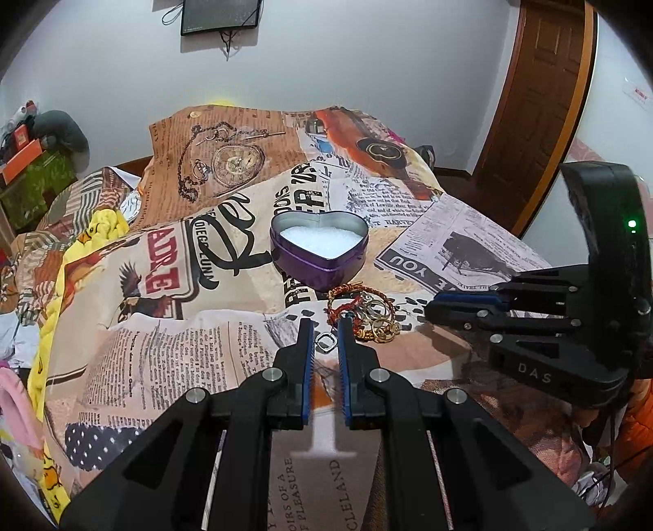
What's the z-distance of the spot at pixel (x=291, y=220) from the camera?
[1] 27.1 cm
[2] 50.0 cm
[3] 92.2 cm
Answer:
[1] 27.1 cm
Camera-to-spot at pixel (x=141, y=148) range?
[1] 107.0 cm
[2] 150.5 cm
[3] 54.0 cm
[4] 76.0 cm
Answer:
[1] 107.0 cm
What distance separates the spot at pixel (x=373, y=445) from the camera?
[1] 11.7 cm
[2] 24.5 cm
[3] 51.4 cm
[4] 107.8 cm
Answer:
[1] 11.7 cm
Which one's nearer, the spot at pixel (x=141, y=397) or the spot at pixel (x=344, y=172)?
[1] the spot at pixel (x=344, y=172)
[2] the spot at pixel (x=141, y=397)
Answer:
[2] the spot at pixel (x=141, y=397)
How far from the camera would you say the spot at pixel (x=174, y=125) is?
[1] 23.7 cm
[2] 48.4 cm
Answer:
[2] 48.4 cm
